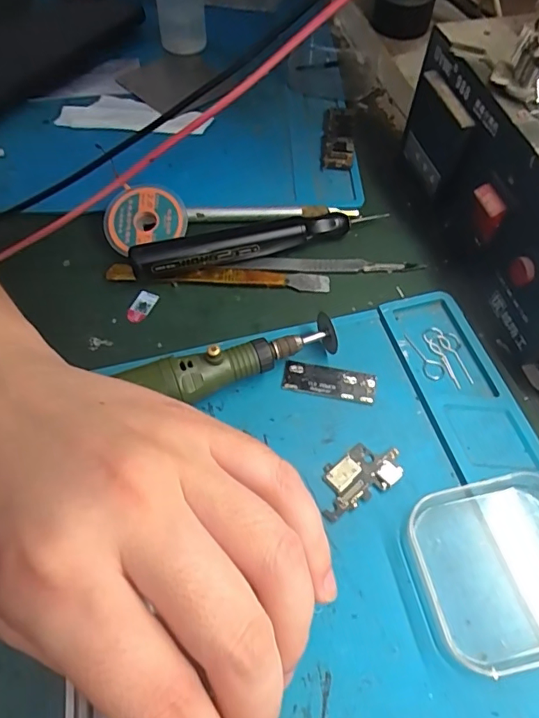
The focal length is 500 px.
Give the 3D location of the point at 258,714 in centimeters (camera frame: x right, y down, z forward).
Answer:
(-0.3, 9.2, 13.0)

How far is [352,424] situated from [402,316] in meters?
0.07

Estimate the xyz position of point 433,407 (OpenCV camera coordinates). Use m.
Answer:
(0.076, 0.023, 0.235)

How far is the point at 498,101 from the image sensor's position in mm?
220

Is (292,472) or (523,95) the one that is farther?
(523,95)

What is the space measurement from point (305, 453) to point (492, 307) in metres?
0.12

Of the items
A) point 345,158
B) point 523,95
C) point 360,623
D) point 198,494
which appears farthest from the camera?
point 345,158

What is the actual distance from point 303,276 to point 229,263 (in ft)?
0.14

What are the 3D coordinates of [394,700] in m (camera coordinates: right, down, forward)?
(0.044, 0.120, 0.177)

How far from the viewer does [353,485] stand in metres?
0.21

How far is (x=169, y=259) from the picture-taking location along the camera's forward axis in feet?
0.87

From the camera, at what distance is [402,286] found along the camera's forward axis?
0.28 meters

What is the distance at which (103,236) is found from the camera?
11.34 inches

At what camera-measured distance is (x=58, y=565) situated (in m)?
0.11

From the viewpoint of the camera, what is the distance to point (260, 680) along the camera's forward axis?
126mm

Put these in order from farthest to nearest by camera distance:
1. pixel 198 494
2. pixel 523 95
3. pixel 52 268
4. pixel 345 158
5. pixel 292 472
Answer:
pixel 345 158
pixel 52 268
pixel 523 95
pixel 292 472
pixel 198 494

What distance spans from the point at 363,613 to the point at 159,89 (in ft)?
1.28

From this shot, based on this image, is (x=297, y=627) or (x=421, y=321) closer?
(x=297, y=627)

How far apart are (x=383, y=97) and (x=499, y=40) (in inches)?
5.04

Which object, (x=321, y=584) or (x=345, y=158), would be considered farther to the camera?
(x=345, y=158)

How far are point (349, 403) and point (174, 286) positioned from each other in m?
0.12

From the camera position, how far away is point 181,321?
26.6 centimetres

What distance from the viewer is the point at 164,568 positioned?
0.396ft
